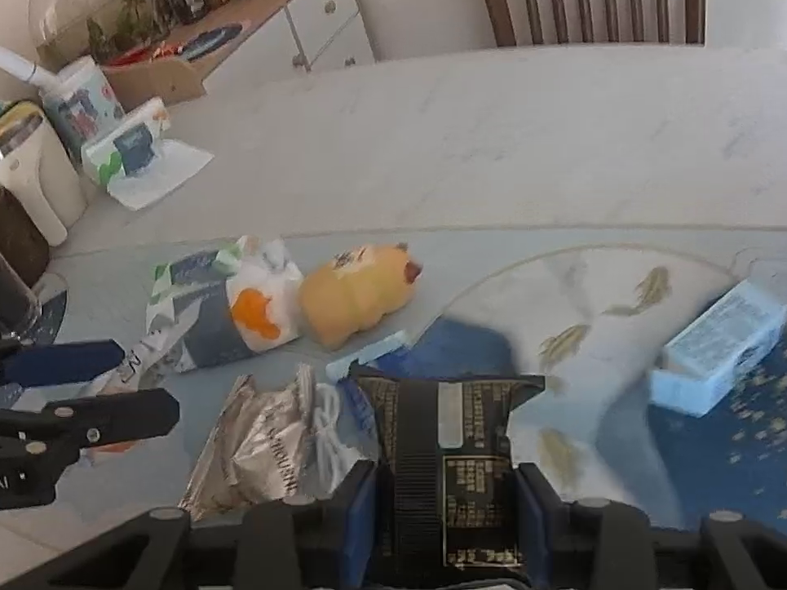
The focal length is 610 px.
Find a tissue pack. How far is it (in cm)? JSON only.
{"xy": [229, 313], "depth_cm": 37.4}
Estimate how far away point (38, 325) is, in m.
0.500
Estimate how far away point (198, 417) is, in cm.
37.6
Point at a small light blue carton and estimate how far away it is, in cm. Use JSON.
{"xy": [722, 351], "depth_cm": 28.5}
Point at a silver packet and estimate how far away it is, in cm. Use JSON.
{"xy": [267, 444], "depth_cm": 30.0}
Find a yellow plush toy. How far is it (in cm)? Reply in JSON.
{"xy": [360, 298], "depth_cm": 36.4}
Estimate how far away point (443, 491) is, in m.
0.132
